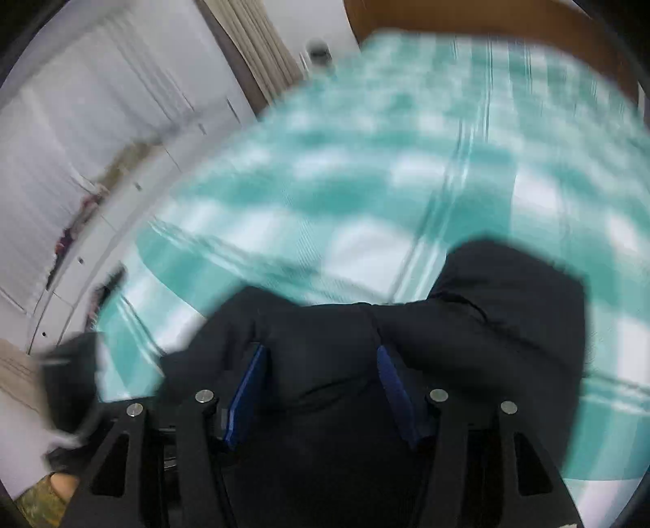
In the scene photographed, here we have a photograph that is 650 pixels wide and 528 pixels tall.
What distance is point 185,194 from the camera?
0.537m

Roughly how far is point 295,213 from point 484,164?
296mm

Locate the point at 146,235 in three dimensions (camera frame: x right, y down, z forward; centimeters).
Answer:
(-43.4, -10.8, 50.3)

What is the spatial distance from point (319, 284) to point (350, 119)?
42.8cm

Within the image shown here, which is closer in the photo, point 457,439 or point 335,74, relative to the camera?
point 457,439

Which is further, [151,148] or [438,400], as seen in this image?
[151,148]

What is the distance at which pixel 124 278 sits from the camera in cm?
44.0

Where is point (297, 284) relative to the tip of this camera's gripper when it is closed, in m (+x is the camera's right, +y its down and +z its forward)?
(-0.027, -0.031, 0.138)

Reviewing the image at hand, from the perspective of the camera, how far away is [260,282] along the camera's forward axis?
0.935 ft

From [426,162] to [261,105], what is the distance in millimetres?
1819

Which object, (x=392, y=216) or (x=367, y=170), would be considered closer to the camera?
(x=392, y=216)

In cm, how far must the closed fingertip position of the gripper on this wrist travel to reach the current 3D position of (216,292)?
21.9

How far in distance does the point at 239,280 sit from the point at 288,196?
152mm

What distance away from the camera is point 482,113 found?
1.261 feet

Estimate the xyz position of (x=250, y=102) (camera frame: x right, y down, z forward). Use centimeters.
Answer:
(-55.3, -139.5, 154.6)

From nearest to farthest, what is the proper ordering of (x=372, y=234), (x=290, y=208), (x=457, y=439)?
(x=457, y=439) < (x=372, y=234) < (x=290, y=208)

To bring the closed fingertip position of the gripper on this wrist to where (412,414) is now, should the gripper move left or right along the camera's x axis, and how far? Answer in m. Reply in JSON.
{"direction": "right", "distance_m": 0.028}

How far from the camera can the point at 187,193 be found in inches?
21.11

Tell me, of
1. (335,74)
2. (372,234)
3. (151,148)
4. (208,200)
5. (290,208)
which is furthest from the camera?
(151,148)

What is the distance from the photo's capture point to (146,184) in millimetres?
1237

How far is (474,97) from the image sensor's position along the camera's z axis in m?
0.443

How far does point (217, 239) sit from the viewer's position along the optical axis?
36.4 centimetres

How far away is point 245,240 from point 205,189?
0.875 ft

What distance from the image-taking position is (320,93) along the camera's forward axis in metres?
0.688

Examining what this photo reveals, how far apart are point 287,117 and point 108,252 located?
1.425 m

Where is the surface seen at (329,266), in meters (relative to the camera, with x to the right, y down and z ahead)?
(0.009, -0.014, 0.266)

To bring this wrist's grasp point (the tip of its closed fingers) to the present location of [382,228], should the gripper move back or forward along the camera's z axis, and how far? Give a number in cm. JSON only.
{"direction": "forward", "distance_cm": 14.4}
